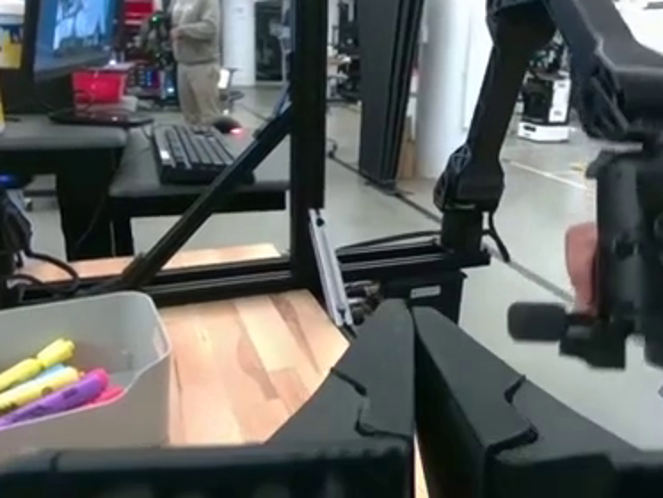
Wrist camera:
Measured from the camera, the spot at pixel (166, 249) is 683 mm away.
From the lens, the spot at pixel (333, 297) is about 683 mm away.
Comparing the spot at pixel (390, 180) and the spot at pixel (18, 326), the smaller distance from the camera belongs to the spot at pixel (18, 326).
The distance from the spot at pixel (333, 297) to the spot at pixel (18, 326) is 322 mm.
